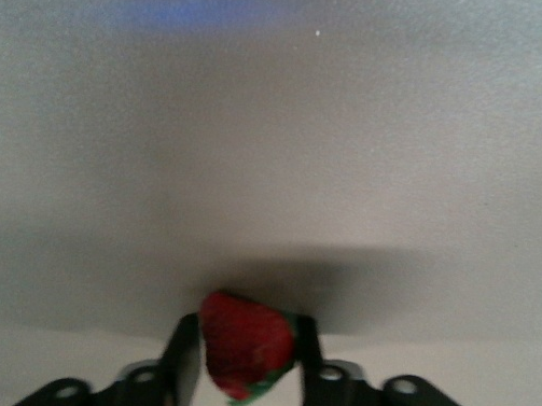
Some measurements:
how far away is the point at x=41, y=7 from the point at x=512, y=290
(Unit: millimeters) 167 millimeters
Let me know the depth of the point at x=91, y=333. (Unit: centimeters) 17 centimeters
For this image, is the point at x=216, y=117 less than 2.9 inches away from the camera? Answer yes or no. no
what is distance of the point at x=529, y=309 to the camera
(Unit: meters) 0.15 meters
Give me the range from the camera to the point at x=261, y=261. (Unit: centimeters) 14 centimeters
